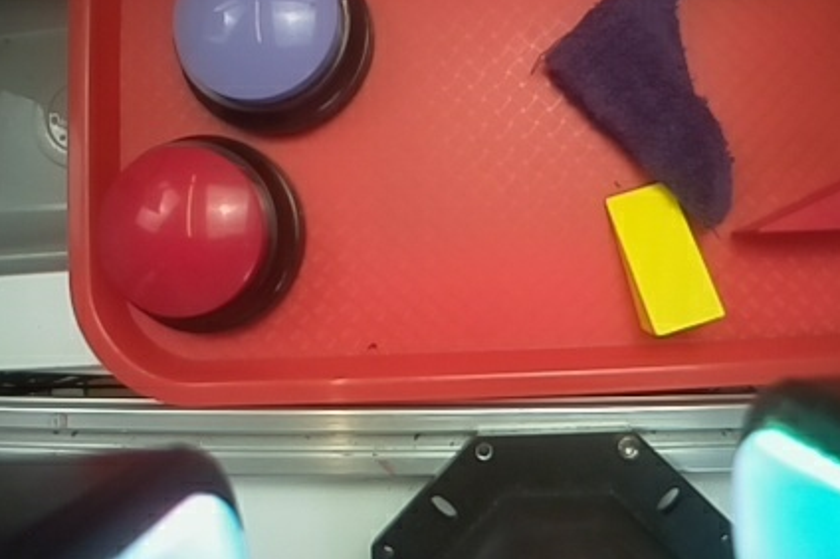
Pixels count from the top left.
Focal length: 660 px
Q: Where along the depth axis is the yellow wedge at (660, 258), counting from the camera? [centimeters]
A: 27.6
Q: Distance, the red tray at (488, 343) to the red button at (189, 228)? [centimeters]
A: 13.1
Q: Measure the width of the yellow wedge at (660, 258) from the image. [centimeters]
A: 3.2
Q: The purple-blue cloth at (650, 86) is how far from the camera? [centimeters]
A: 27.6
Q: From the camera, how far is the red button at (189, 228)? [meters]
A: 0.254
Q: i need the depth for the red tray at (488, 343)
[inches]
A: 11.3
